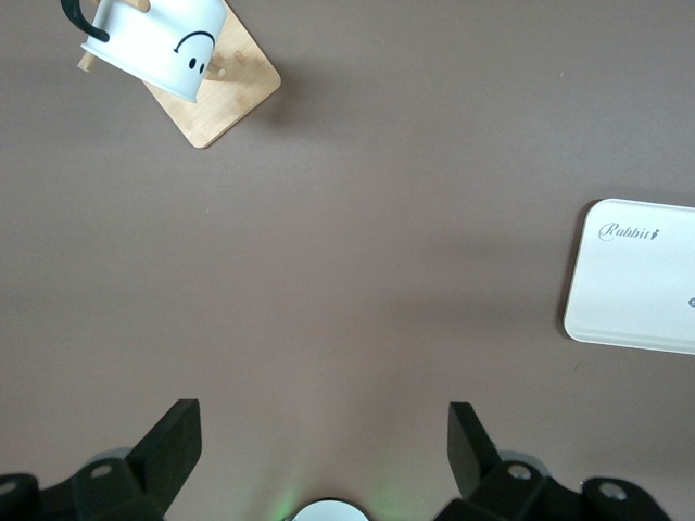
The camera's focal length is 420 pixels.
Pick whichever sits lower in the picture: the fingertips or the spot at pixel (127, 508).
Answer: the spot at pixel (127, 508)
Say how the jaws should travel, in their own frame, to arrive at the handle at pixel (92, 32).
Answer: left: 0.183 m / up: 0.223 m / forward: 0.167 m
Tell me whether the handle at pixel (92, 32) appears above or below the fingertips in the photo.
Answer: above
